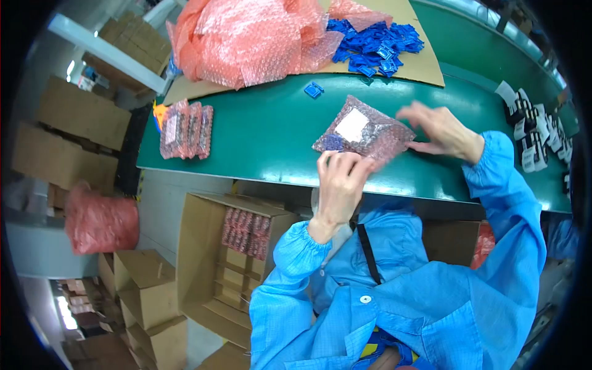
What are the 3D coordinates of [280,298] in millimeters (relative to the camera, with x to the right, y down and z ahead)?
(-26, 209, 301)

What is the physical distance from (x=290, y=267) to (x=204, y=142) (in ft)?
1.115

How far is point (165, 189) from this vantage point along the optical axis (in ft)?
4.755

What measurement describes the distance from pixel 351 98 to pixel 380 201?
33.8 centimetres

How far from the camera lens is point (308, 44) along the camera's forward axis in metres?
0.362

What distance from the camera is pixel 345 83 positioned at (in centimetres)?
36.4

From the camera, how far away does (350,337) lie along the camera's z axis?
17.7cm

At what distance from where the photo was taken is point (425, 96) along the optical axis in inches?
11.99

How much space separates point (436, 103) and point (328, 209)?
1.068 feet

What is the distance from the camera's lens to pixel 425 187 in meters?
0.293

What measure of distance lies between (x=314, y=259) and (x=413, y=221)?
0.387 m

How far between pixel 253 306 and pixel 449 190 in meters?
0.437

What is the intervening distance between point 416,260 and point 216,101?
68.1 centimetres

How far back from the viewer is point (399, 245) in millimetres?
449

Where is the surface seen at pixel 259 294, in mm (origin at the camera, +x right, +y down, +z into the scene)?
(-66, 208, 310)

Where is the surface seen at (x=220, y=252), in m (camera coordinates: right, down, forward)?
(-0.380, 0.355, 0.879)

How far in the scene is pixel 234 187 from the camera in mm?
1304

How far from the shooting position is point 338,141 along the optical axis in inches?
12.30
